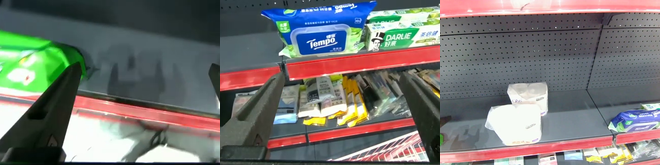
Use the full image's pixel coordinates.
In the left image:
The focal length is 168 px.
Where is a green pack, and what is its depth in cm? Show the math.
Location: (13, 65)
Edges: (22, 90), (31, 36)
Size in pixels = sqrt((31 - 22)**2 + (90 - 36)**2) = 55 px
True size ~ 6.3 cm
Depth = focal length * true size / size in pixels = 168 * 6.3 / 55 = 19.2 cm
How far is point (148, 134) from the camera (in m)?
0.30
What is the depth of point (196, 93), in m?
0.30
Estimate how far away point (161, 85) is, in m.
0.30
